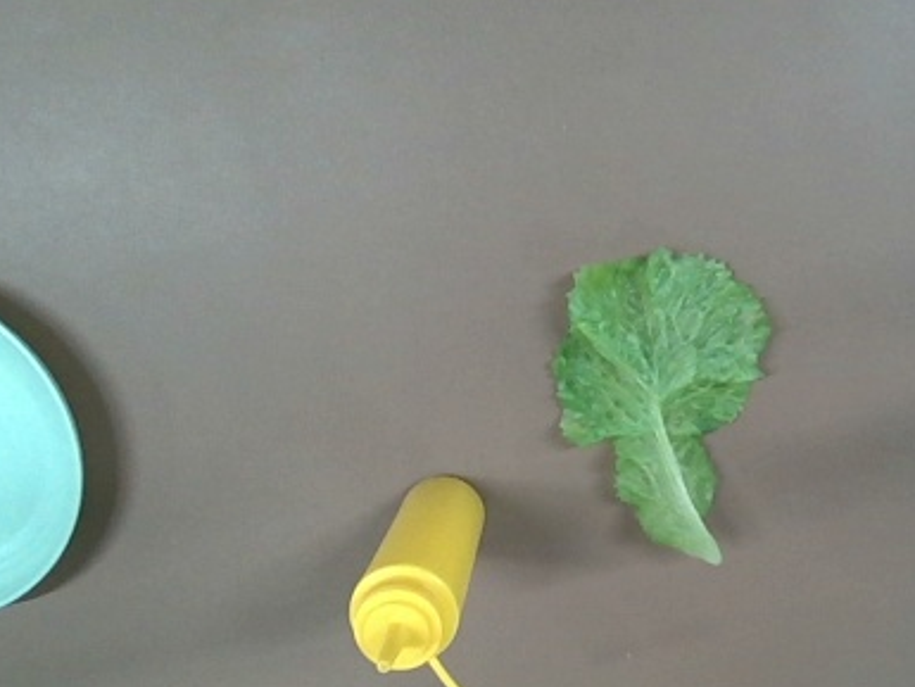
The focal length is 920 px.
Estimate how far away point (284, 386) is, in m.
0.51
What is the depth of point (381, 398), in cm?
51.7
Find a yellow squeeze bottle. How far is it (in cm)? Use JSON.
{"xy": [409, 595], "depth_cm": 38.9}
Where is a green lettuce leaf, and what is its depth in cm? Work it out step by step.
Location: (664, 345)
Edges: (627, 501), (683, 256)
Size in pixels = sqrt((683 - 627)^2 + (501 - 256)^2) = 251 px
Physical size ≈ 14.0 cm
Distance = focal length * physical size / size in pixels = 920 * 14.0 / 251 = 51.3 cm
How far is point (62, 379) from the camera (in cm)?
51.1
